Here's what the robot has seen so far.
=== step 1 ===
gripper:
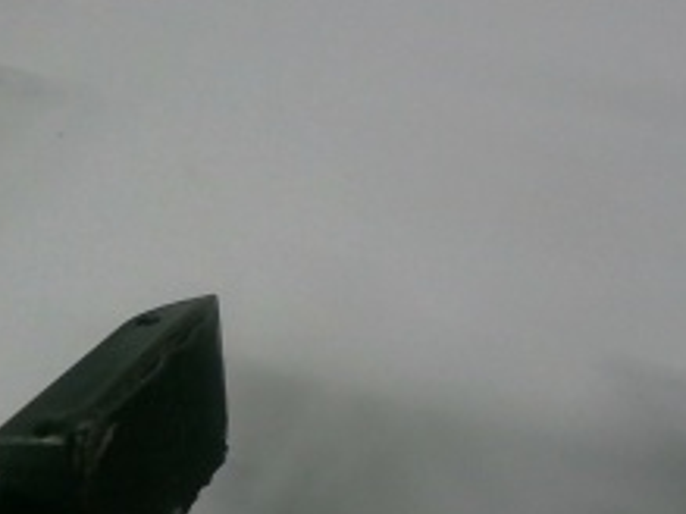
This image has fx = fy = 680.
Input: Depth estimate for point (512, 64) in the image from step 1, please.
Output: 20.5 centimeters
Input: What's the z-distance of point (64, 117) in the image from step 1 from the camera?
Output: 19.1 centimeters
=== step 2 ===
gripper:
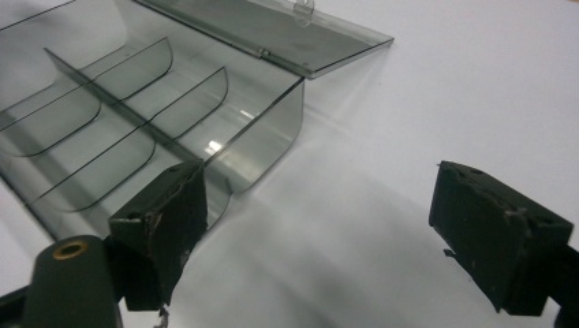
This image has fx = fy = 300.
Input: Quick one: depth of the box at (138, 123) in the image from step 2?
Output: 19.2 centimeters
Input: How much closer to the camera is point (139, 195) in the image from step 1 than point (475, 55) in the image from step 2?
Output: 5.9 centimeters
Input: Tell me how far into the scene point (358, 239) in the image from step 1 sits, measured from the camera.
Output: 15.9 centimeters
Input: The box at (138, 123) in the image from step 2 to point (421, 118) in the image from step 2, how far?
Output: 18.3 centimeters
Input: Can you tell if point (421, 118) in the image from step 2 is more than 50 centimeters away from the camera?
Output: No
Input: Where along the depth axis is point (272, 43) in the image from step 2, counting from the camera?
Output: 24.3 centimeters
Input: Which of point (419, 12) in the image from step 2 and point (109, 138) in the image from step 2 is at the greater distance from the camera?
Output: Point (419, 12) in the image from step 2
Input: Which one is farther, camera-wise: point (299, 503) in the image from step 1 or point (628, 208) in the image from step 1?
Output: Point (628, 208) in the image from step 1
